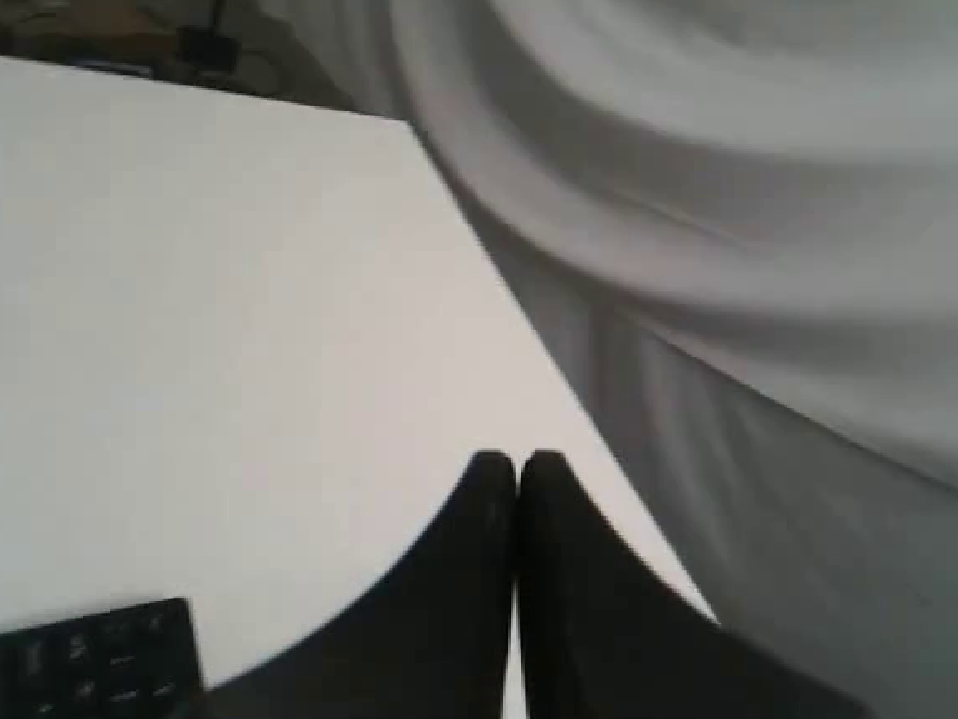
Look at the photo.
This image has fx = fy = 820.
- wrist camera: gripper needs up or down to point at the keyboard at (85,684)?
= down
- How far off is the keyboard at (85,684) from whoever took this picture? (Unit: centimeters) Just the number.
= 41.8
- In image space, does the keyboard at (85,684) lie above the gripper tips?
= no
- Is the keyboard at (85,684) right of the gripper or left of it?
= left
